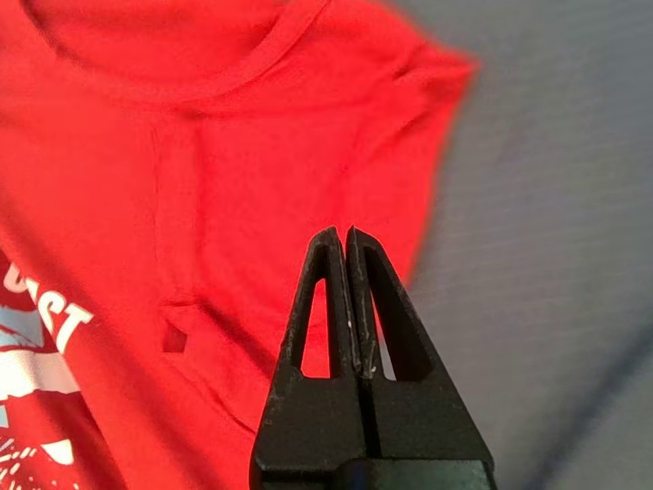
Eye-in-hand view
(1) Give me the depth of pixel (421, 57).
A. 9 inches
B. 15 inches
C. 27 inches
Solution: A. 9 inches
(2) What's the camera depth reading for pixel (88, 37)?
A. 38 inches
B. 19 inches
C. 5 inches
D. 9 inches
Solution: D. 9 inches
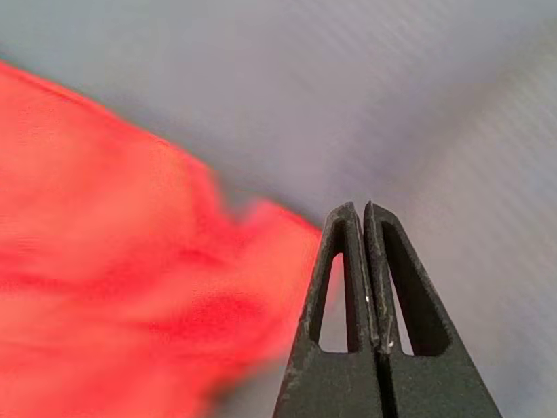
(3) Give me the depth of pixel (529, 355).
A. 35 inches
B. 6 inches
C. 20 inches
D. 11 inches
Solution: B. 6 inches
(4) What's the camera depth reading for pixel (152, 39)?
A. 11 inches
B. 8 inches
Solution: B. 8 inches
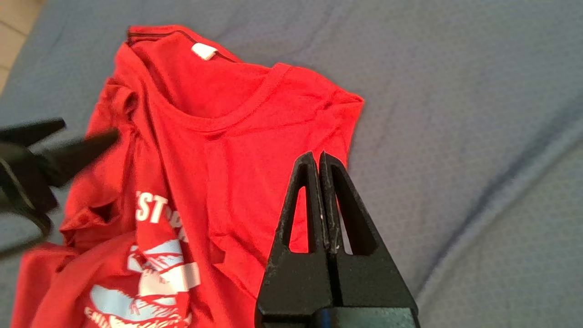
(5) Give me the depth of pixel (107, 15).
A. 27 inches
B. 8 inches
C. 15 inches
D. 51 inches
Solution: C. 15 inches
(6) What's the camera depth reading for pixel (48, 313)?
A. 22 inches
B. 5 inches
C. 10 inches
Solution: C. 10 inches
